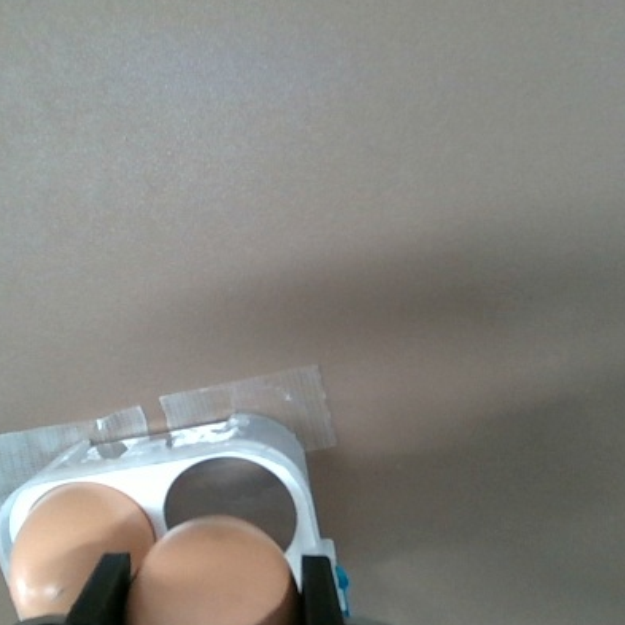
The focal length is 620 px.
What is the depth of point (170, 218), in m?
0.202
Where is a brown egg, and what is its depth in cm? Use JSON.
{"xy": [80, 522], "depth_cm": 18.4}
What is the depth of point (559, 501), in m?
0.215
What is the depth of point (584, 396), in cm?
20.6
